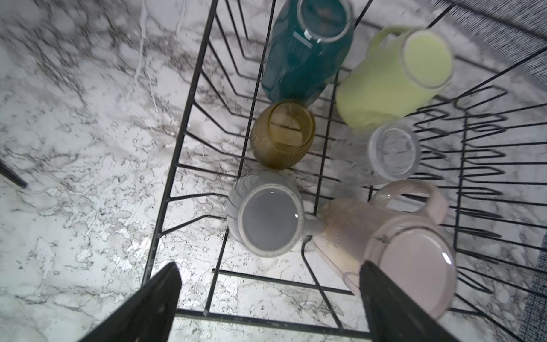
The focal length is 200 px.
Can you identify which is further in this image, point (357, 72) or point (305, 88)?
point (357, 72)

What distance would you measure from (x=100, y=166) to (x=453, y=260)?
0.382m

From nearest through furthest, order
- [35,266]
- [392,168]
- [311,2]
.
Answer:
[311,2] < [392,168] < [35,266]

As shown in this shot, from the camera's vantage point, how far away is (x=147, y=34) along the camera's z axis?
266 millimetres

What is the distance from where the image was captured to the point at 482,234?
0.345 meters

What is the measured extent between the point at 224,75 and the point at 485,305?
533 mm

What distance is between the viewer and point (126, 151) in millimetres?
258

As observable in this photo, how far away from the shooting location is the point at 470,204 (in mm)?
345

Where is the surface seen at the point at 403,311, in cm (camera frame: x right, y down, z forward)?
(4.2, 4.3, 6.9)

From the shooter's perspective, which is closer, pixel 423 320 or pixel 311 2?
pixel 423 320

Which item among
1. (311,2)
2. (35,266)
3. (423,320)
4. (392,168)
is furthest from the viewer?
(35,266)

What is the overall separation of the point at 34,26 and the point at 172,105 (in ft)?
0.636

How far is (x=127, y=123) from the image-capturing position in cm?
25.9

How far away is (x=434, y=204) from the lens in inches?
7.34

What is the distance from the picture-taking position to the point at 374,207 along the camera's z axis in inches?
7.60

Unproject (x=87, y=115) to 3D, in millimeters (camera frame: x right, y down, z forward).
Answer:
(-241, -68, 251)

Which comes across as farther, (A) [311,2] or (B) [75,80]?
(B) [75,80]

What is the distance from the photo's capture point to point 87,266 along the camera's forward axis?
24.7 centimetres

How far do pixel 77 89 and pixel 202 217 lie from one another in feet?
0.740

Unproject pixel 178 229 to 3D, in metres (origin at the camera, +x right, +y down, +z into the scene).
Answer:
(-0.126, 0.073, 0.266)

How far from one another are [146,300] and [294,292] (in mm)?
259

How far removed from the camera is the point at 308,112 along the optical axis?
193mm

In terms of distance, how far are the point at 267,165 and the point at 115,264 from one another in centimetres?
22.4
